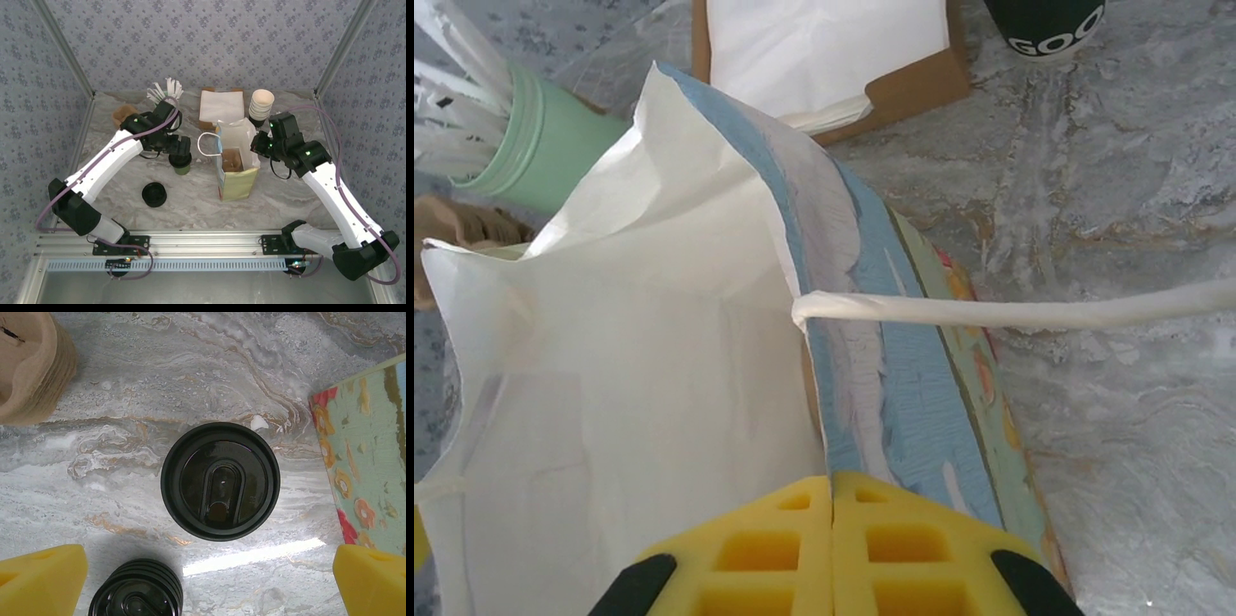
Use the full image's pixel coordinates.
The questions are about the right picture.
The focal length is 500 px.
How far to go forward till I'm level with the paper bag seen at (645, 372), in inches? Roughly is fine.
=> Around 4 in forward.
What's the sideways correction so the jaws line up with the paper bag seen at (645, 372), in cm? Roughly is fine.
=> From here, 8 cm left.
